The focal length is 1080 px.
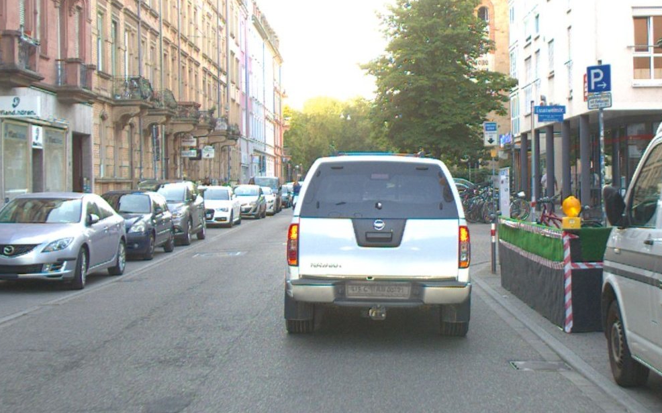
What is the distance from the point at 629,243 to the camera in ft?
26.9

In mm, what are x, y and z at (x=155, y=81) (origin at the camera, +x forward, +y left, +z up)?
(50217, 8063, 5509)

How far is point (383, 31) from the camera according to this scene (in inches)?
2162

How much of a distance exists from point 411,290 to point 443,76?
43.2 metres

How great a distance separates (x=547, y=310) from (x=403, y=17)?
42.1 metres

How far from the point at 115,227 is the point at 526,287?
789 cm

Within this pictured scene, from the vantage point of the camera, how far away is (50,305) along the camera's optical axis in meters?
14.8

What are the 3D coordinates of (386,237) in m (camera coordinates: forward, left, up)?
(9.88, -0.51, -0.27)

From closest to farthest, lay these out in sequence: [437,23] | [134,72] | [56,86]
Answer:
[56,86] < [134,72] < [437,23]

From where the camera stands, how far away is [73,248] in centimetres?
1677

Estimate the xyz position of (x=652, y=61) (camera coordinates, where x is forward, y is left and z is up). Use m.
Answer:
(38.58, -11.64, 5.00)

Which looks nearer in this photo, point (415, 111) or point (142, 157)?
point (142, 157)

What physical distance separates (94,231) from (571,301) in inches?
358

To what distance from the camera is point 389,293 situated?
9.91 metres

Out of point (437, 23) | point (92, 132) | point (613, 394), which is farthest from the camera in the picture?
point (437, 23)

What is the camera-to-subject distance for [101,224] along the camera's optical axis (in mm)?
18323

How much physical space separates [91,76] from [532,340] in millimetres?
26470

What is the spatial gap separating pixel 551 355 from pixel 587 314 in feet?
4.88

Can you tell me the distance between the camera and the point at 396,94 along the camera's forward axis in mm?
54124

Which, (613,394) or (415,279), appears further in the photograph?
(415,279)

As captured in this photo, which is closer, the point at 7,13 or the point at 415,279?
the point at 415,279

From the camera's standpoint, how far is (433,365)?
30.8 ft

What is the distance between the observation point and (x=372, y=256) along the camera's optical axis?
9.89m
